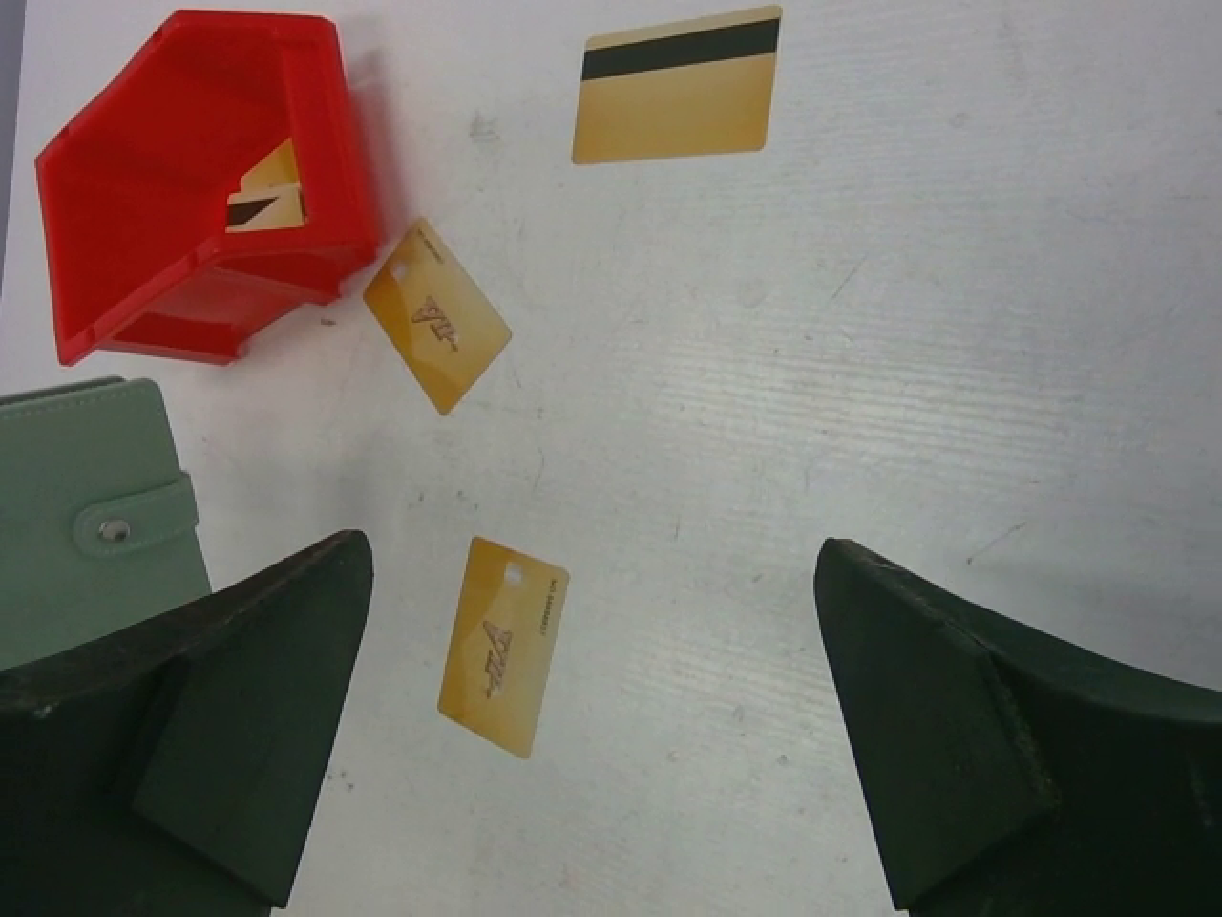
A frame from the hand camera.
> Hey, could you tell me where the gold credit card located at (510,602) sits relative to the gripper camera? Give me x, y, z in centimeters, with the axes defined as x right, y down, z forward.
-4.2, 6.4, 32.7
